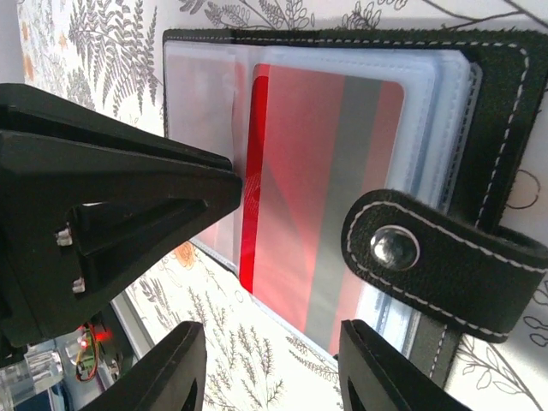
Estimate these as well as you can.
Of the spot at (82, 161) and the spot at (265, 115), the camera is closer to the spot at (82, 161).
From the lens, the spot at (113, 270) is about 5.0 inches away.
The distance of the spot at (530, 178) from the spot at (113, 270) is about 4.9 inches.
The straight-line distance between the spot at (82, 161) and the spot at (361, 116) is 2.9 inches.
The spot at (482, 187) sits 3.2 inches from the camera.
The spot at (361, 116) lies at roughly 3.7 inches from the camera.
Of the spot at (530, 178) and the spot at (109, 52), the more remote from the camera is the spot at (109, 52).
